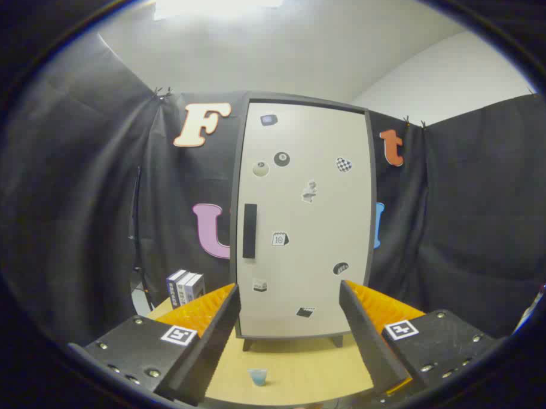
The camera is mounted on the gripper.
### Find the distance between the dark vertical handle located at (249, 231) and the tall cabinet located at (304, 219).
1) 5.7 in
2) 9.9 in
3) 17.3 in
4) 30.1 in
1) 5.7 in

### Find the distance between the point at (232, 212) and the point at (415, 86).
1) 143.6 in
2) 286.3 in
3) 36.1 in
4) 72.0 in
4) 72.0 in

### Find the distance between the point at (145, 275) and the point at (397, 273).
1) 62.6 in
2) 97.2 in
1) 62.6 in

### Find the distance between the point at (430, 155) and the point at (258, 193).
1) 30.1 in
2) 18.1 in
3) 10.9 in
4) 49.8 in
4) 49.8 in

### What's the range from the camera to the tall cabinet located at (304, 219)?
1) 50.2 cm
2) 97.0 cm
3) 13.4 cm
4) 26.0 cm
1) 50.2 cm

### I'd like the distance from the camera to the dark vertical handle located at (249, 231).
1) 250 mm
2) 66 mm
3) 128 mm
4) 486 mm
4) 486 mm

